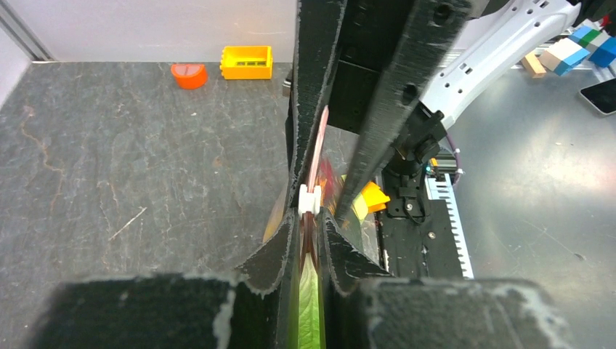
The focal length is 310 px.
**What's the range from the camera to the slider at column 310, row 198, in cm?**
13.8 cm, roughly.

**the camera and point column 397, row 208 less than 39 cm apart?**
no

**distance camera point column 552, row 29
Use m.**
Somewhere near 0.368 m.

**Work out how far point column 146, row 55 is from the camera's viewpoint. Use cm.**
It's about 69.9 cm away.

